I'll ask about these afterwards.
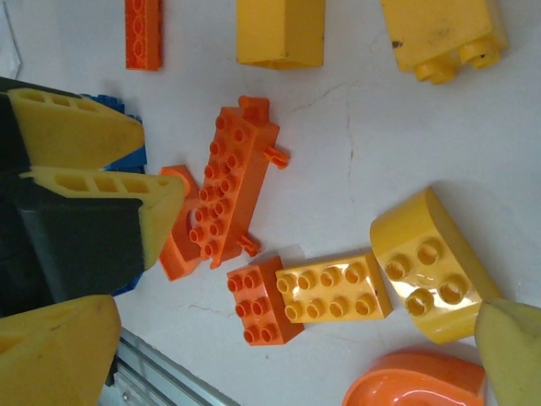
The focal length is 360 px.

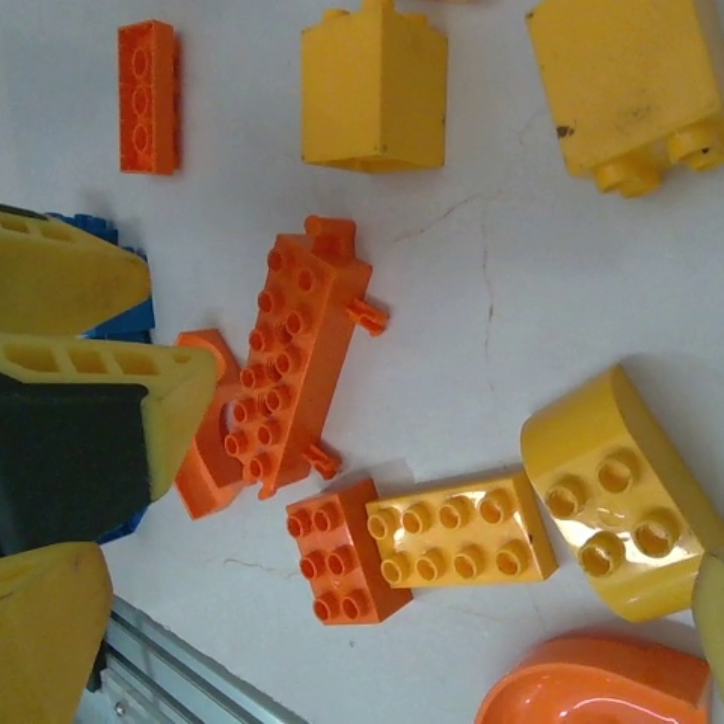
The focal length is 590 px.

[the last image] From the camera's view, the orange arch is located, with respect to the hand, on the right.
